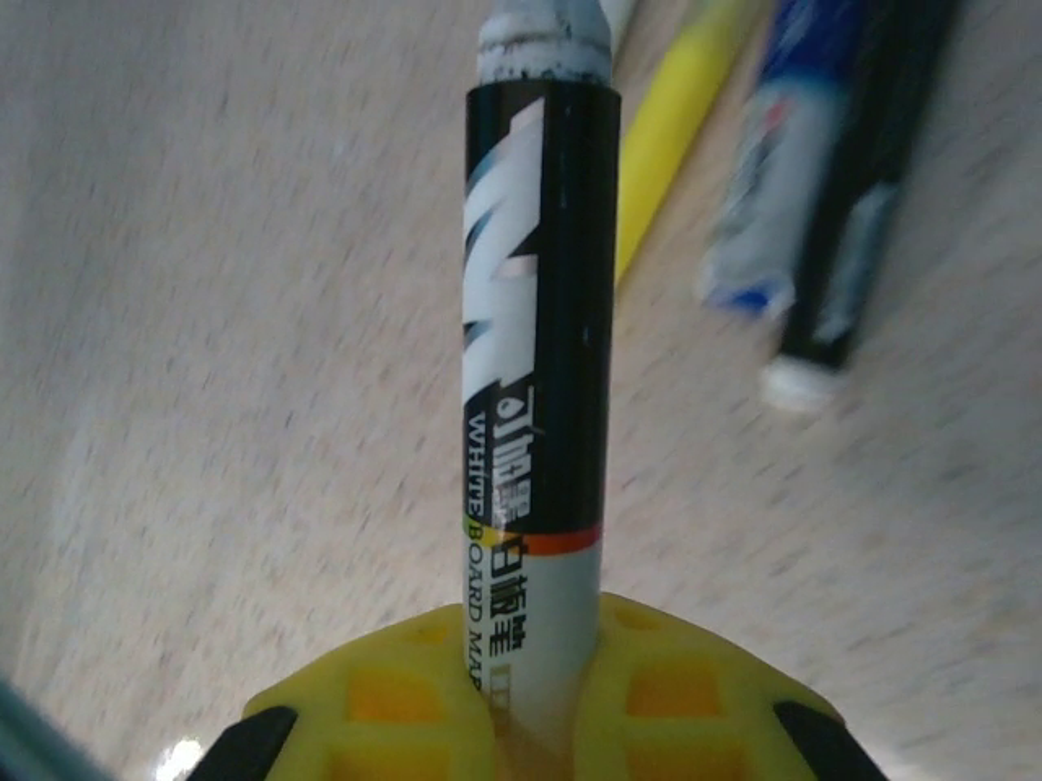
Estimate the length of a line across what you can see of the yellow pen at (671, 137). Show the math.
True size ~ 1.6 cm
Edge pixels: (633, 119), (693, 148)
Size in pixels = sqrt((693 - 633)**2 + (148 - 119)**2) = 67 px
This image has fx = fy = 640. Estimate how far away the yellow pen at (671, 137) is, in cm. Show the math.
Depth = focal length * true size / size in pixels = 640 * 1.6 / 67 = 15.3 cm
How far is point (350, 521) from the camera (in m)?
0.215
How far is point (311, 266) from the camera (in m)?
0.221
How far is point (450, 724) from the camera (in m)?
0.060
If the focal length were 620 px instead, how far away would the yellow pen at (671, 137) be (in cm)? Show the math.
Depth = focal length * true size / size in pixels = 620 * 1.6 / 67 = 14.8 cm
